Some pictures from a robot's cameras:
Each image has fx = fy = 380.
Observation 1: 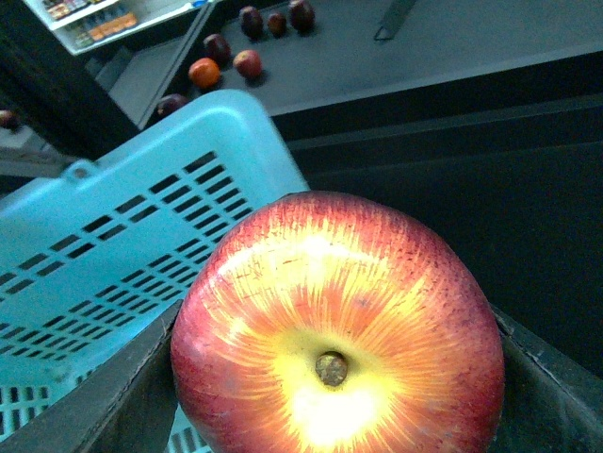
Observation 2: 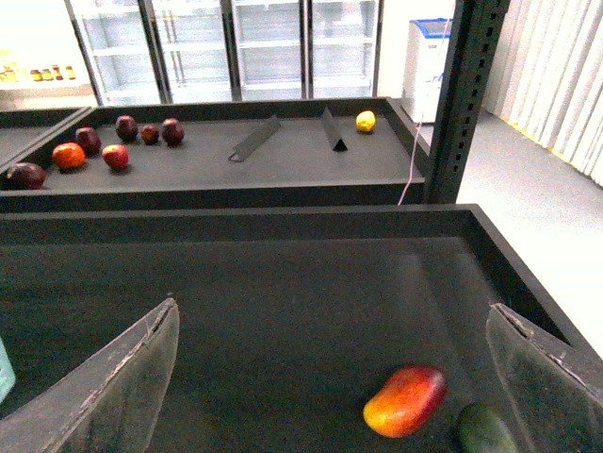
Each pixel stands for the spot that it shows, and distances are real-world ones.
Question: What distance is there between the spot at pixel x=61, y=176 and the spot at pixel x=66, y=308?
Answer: 605 mm

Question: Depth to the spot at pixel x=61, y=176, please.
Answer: 1097 mm

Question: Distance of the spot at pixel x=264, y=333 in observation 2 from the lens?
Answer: 604 mm

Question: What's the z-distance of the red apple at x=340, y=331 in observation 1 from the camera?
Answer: 67 mm

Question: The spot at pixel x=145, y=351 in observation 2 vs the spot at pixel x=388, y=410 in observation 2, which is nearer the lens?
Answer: the spot at pixel x=145, y=351 in observation 2

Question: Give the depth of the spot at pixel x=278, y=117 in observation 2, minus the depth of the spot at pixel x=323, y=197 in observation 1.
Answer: 1397 mm

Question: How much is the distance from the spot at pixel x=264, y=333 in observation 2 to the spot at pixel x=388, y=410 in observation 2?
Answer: 234 mm

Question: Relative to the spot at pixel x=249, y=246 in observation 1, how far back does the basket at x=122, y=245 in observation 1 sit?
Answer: 232 mm

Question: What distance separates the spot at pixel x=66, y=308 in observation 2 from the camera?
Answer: 658 mm

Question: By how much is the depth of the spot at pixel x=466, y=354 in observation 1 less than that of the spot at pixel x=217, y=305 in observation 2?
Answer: 593 mm

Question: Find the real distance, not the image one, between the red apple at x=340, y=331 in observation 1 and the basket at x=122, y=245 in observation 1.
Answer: 282 mm

